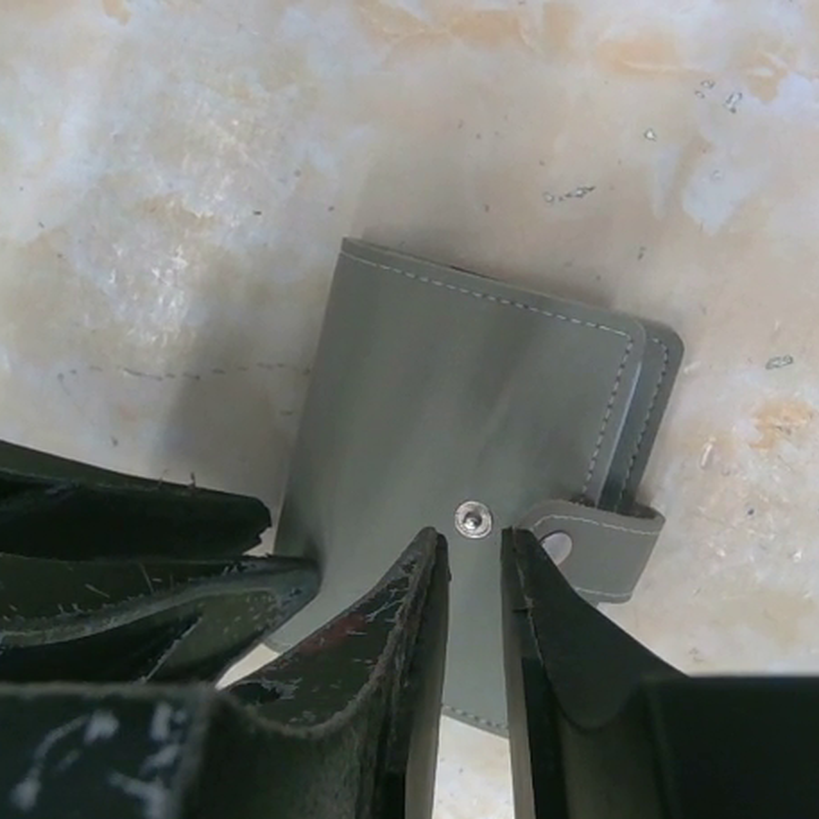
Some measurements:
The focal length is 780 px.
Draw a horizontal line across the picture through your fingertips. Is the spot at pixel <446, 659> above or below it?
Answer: below
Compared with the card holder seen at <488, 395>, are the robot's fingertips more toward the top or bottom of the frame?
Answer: bottom
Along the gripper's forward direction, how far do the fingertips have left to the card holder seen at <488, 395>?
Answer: 33 mm
